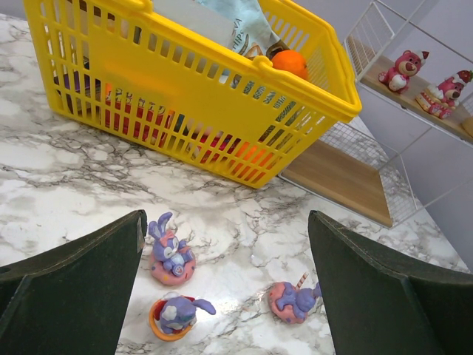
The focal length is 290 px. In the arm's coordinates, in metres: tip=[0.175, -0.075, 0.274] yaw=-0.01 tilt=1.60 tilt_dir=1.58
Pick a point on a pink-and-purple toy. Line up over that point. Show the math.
Pink-and-purple toy: pixel (171, 259)
Where the gripper would land: (139, 338)
Gap right in the picture: about 0.016 m
Gap up in the picture: about 0.088 m
Picture right, in the arm's axes = (cos(yaw), sin(yaw)) = (cos(-0.01), sin(-0.01)) = (1.000, -0.010)
Picture up, in the arm's axes = (-sin(yaw), cos(yaw)) = (0.010, 1.000)
Move = gap right * picture right + gap up * picture up = 0.016 * (1.000, -0.010) + 0.088 * (0.010, 1.000) = (0.017, 0.088) m
Target = tip + move = (0.175, -0.075) + (0.017, 0.088) = (0.192, 0.013) m
Distance to move = sqrt(0.017^2 + 0.088^2) = 0.090 m
Lined up before the move (within 0.02 m)? 0.090 >= 0.02, so no
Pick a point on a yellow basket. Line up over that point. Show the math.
Yellow basket: pixel (126, 72)
Where the gripper would land: (139, 338)
Gap right in the picture: about -0.105 m
Gap up in the picture: about 0.271 m
Picture right, in the arm's axes = (cos(yaw), sin(yaw)) = (cos(-0.01), sin(-0.01)) = (1.000, -0.010)
Picture up, in the arm's axes = (-sin(yaw), cos(yaw)) = (0.010, 1.000)
Move = gap right * picture right + gap up * picture up = -0.105 * (1.000, -0.010) + 0.271 * (0.010, 1.000) = (-0.102, 0.272) m
Target = tip + move = (0.175, -0.075) + (-0.102, 0.272) = (0.073, 0.197) m
Distance to move = sqrt((-0.102)^2 + 0.272^2) = 0.290 m
Lined up before the move (within 0.02 m)? 0.290 >= 0.02, so no
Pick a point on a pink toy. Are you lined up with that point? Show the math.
Pink toy: pixel (409, 63)
Where the gripper would land: (139, 338)
Gap right in the picture: about 0.274 m
Gap up in the picture: about 0.337 m
Picture right, in the arm's axes = (cos(yaw), sin(yaw)) = (cos(-0.01), sin(-0.01)) = (1.000, -0.010)
Picture up, in the arm's axes = (-sin(yaw), cos(yaw)) = (0.010, 1.000)
Move = gap right * picture right + gap up * picture up = 0.274 * (1.000, -0.010) + 0.337 * (0.010, 1.000) = (0.277, 0.334) m
Target = tip + move = (0.175, -0.075) + (0.277, 0.334) = (0.452, 0.259) m
Distance to move = sqrt(0.277^2 + 0.334^2) = 0.434 m
Lined up (within 0.02 m)? 0.434 >= 0.02, so no
